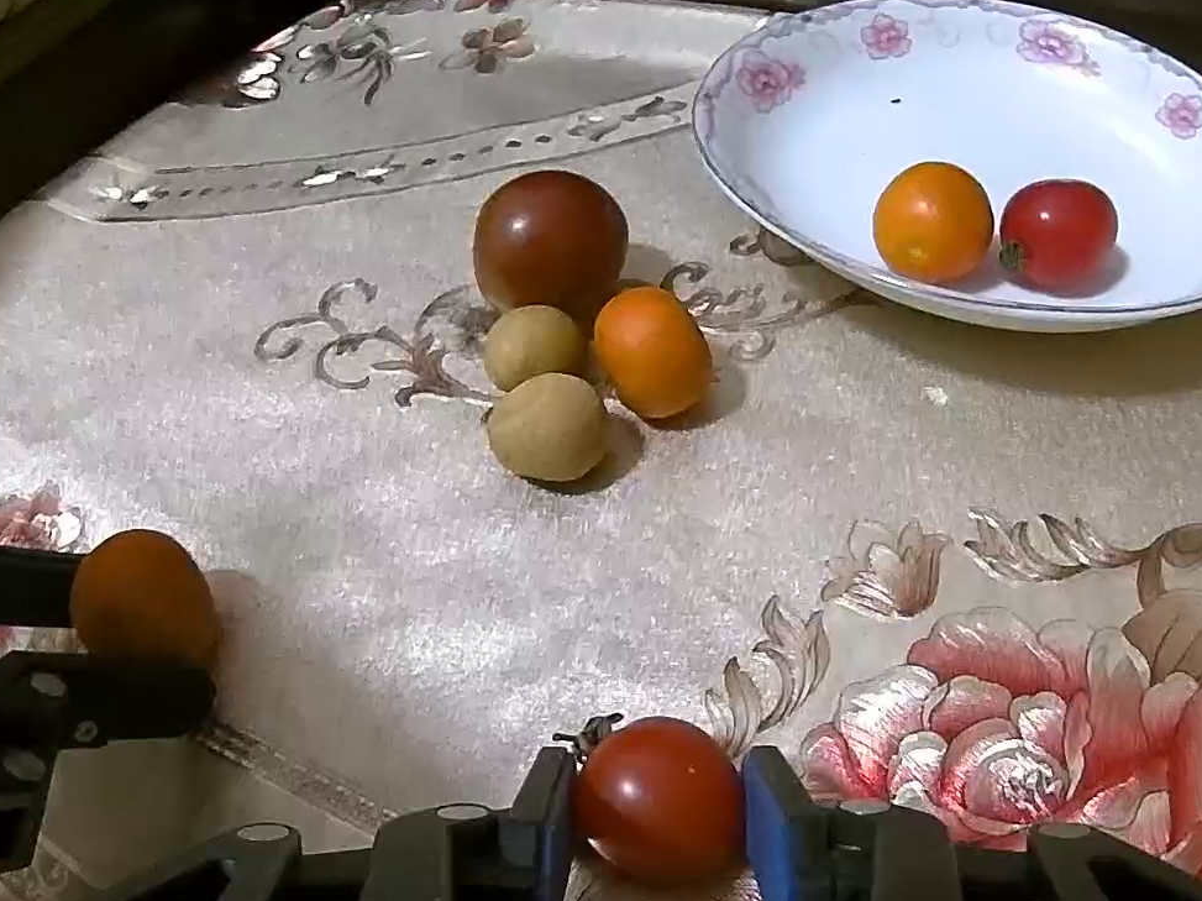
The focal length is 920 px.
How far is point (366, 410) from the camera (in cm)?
23.6
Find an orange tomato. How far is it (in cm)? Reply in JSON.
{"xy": [932, 216], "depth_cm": 21.4}
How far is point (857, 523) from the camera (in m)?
0.202
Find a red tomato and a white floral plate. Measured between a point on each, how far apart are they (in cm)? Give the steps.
Red tomato: at (657, 802), depth ≈ 13.1 cm
White floral plate: at (822, 105), depth ≈ 28.2 cm
Offset across the image ≈ 19.5 cm
Depth offset = 28.2 - 13.1 = 15.1 cm
Straight-line distance = sqrt(offset across the image^2 + depth offset^2) = sqrt(19.5^2 + 15.1^2) = 24.7 cm
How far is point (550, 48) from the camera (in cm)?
33.7
